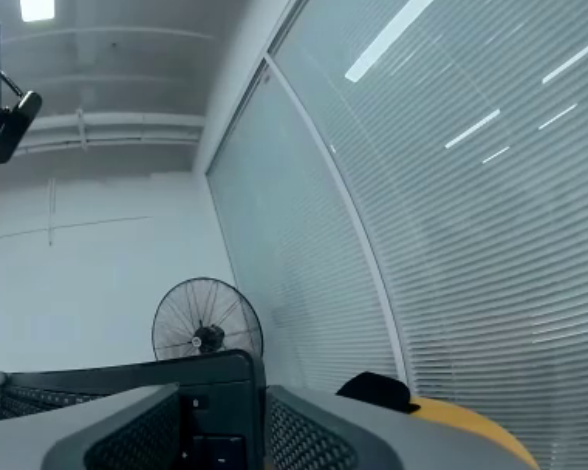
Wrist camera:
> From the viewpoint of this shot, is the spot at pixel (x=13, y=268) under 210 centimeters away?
yep
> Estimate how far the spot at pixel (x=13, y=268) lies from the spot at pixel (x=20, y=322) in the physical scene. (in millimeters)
410 millimeters
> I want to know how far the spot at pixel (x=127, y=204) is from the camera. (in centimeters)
160.8 centimeters
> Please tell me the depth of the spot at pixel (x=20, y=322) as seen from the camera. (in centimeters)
77.8 centimeters
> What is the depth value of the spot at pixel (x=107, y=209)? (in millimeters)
1489 millimeters
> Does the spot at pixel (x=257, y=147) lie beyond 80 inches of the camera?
nope
